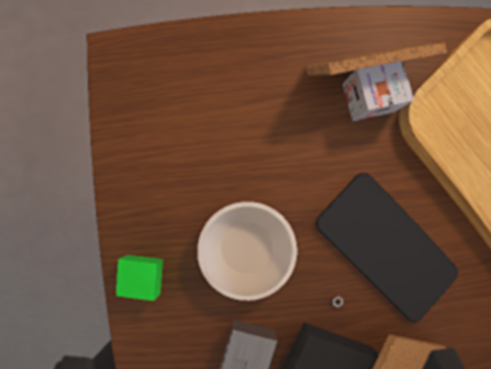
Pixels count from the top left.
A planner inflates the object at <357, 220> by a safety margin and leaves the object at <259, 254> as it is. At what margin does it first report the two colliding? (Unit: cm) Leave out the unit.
3.1
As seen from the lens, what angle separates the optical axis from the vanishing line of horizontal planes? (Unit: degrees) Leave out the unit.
88
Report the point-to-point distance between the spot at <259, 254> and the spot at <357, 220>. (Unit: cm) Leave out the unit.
10.1
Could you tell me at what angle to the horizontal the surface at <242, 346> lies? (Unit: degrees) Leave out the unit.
0
